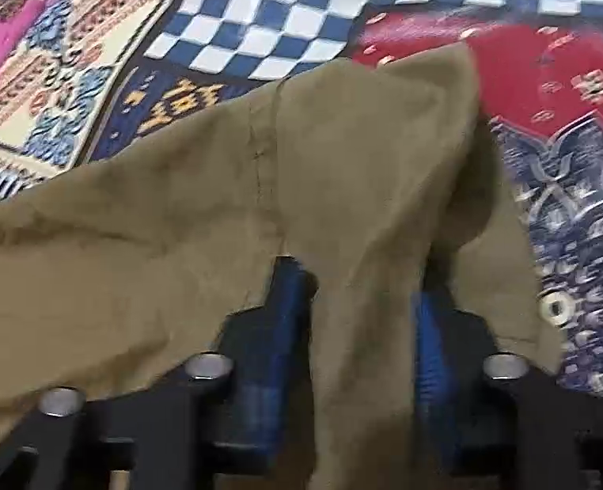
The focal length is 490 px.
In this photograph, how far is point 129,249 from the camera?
15.8cm

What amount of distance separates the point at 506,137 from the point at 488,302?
6.5 centimetres

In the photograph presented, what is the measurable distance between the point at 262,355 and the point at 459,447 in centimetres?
3.9

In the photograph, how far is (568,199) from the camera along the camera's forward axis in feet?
0.443

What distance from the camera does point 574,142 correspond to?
0.138 metres

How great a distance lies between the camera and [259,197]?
5.37 inches

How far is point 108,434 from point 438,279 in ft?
0.255

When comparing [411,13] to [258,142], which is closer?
[258,142]

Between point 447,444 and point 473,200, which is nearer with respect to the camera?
point 447,444

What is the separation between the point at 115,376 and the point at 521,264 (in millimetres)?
122

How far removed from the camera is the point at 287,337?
9.5 centimetres

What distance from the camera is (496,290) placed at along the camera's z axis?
11.1 centimetres

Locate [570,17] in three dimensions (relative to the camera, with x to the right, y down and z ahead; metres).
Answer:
(0.101, -0.083, 0.149)

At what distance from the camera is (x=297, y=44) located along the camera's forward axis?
188 mm

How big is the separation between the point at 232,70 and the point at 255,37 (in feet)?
0.069

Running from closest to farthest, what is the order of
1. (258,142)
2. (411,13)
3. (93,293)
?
1. (258,142)
2. (93,293)
3. (411,13)

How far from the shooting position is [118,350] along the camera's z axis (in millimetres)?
144

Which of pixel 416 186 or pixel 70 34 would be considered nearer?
pixel 416 186

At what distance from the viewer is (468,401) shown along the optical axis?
0.077 metres

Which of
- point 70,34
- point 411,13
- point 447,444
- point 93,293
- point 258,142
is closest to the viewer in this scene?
point 447,444

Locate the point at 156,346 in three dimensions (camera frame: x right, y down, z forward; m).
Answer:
(-0.043, 0.031, 0.140)

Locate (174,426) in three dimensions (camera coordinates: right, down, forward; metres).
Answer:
(-0.020, 0.028, 0.071)
